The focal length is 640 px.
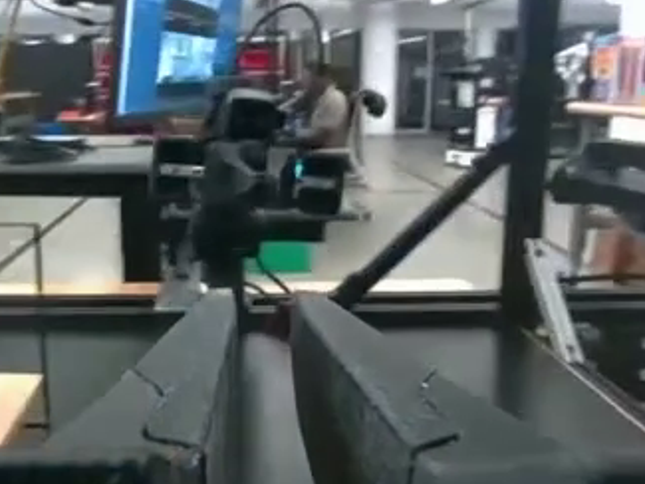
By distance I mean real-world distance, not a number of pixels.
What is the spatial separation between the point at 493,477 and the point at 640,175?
94.4 centimetres

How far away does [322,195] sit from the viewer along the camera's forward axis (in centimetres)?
65.2

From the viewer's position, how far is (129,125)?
1.043 m

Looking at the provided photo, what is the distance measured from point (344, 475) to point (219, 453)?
17 mm

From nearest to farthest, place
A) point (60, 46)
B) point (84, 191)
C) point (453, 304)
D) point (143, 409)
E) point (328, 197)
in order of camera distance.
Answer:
point (143, 409) < point (328, 197) < point (453, 304) < point (84, 191) < point (60, 46)

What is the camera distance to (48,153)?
1191 millimetres

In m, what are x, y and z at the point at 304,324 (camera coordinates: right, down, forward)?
(-0.003, 0.012, 0.096)

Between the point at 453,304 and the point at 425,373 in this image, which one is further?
the point at 453,304

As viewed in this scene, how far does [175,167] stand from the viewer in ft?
1.956

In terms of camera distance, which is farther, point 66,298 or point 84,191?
point 84,191

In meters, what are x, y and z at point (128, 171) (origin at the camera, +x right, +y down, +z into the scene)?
(-0.352, -0.127, 1.120)

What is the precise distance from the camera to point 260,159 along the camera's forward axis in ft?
2.030

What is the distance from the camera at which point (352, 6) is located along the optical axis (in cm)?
519.4

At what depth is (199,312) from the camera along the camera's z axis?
0.310ft

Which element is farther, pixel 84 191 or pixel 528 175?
pixel 84 191

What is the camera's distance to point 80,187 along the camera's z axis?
1.123 metres

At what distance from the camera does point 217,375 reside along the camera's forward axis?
7.3 cm

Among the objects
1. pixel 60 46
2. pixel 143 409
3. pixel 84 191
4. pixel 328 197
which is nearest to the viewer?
pixel 143 409

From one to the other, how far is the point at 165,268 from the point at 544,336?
49.5cm

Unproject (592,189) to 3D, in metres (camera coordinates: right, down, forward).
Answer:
(0.335, -0.068, 0.883)

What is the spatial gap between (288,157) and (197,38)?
79.1 cm

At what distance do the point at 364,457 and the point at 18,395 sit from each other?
49.3 cm

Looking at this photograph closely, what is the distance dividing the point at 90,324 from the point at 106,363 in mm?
123
